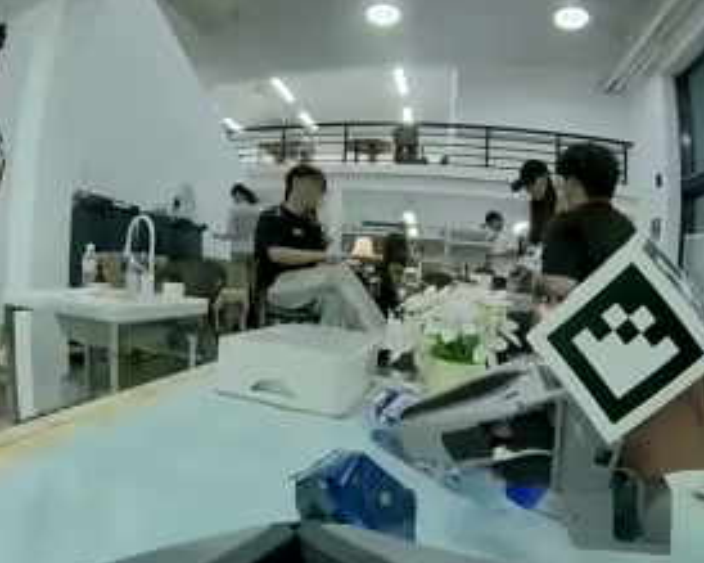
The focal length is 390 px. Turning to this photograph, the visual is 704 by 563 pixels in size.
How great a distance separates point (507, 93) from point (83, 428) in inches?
309.24

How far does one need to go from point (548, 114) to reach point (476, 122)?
127.3cm

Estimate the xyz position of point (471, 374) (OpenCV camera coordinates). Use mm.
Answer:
(181, 135, 567)

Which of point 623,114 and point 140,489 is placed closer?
point 140,489

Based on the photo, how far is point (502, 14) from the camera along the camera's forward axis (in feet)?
18.31

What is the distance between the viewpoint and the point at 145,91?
3.06 metres

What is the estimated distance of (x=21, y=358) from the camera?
4.757 feet

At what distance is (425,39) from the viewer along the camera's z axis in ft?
20.98

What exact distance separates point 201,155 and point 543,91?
5922mm

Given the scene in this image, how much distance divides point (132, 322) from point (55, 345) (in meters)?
0.97

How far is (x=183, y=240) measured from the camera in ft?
9.69

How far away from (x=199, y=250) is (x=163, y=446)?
306.2 centimetres

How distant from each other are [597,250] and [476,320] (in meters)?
1.02

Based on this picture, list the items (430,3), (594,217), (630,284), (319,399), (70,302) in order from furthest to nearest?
(430,3) > (594,217) > (70,302) > (319,399) > (630,284)

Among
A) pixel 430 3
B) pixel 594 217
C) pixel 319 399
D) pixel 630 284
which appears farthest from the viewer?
pixel 430 3

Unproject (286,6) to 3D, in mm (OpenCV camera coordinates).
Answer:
(-969, -4763, 6023)

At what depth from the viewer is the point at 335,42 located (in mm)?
6746

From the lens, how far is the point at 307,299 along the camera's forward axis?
200.2 centimetres

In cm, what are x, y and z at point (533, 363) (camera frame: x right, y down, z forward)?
(11.9, 5.1, 24.2)

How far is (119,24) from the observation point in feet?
8.60

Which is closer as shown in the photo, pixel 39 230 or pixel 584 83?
pixel 39 230

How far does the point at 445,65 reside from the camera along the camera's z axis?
6807mm

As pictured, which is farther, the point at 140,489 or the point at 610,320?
the point at 140,489
